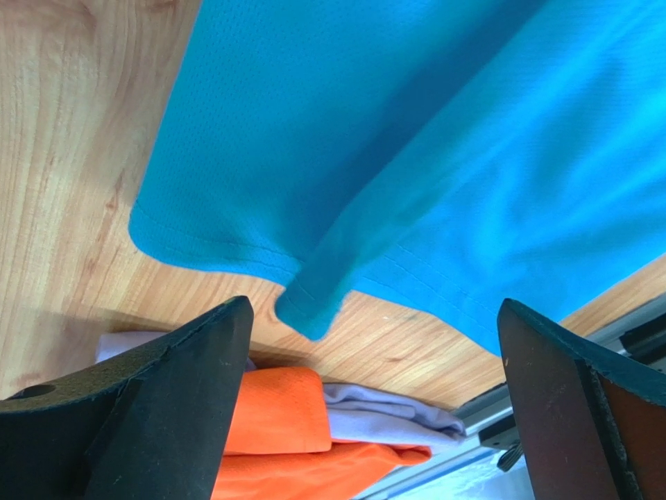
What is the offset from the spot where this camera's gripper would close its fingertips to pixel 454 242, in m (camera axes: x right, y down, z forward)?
(0.036, -0.023, 0.034)

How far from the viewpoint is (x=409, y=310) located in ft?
0.736

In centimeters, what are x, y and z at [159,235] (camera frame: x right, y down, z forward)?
(-6.2, -0.5, 16.9)

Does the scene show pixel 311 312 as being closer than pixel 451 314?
Yes

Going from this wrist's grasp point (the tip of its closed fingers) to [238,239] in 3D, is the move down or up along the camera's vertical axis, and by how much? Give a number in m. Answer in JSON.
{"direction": "up", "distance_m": 0.024}

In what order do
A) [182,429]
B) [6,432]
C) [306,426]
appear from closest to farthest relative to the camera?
1. [6,432]
2. [182,429]
3. [306,426]

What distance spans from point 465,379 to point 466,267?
126 millimetres

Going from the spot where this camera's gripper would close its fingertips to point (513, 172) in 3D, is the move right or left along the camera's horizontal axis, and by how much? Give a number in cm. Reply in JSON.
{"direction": "right", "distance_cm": 5.1}

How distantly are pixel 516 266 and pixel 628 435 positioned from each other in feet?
0.430

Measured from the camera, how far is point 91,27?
0.398 ft

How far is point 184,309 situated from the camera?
0.707 feet

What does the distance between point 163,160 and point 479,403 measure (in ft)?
0.889

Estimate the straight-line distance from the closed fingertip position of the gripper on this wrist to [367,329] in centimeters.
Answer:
9.1

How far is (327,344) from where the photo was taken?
0.806 ft

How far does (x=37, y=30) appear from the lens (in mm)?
122

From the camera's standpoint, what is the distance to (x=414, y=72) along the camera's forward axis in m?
0.129

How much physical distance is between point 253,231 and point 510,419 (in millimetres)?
274

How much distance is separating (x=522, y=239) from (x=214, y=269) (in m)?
0.126

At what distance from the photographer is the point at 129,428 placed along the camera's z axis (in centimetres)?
7.9

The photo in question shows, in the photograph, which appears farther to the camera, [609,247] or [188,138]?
[609,247]

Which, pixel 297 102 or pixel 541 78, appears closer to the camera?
pixel 541 78

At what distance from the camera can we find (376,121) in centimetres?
14.1

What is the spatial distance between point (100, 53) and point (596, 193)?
0.551 ft

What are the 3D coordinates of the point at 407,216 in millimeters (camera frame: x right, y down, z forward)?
(24, -11, 141)

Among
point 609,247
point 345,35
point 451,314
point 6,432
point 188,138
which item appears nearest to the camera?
point 6,432

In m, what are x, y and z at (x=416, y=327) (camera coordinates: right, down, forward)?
(0.045, 0.041, 0.236)

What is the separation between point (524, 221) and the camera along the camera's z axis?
0.173m
